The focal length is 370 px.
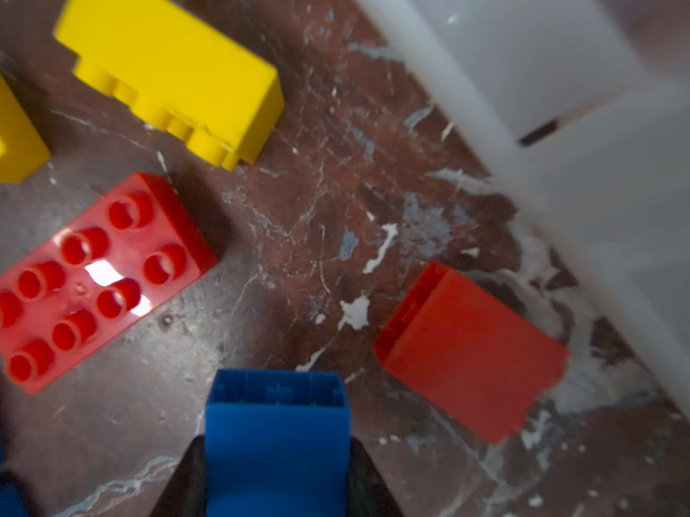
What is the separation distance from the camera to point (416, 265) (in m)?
0.12

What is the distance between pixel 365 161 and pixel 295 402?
0.219 feet

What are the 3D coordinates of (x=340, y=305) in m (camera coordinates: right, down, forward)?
(-0.003, 0.014, 0.119)

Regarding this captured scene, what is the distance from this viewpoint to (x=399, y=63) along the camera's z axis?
0.11 meters

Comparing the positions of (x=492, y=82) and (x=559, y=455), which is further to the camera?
(x=559, y=455)

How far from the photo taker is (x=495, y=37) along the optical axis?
0.244ft

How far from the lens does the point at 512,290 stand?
12.4cm

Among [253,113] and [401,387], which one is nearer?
[253,113]

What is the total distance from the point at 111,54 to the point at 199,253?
51mm

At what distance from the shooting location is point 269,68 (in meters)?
0.08

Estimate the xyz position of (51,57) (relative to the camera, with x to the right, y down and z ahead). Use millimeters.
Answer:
(-91, -59, 97)

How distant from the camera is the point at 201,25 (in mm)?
74

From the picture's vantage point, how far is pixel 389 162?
0.374ft

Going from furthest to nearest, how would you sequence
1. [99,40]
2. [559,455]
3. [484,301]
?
[559,455], [484,301], [99,40]

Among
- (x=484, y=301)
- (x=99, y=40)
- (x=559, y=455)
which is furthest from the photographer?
(x=559, y=455)

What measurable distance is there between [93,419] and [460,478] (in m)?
0.12

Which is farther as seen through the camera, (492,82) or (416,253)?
(416,253)

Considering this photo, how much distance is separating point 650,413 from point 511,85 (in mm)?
111

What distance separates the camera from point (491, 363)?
11.0 centimetres

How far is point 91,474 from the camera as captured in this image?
0.12 metres

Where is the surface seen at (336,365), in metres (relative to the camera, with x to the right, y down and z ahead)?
(-0.004, 0.032, 0.122)

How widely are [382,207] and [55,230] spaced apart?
0.347 ft
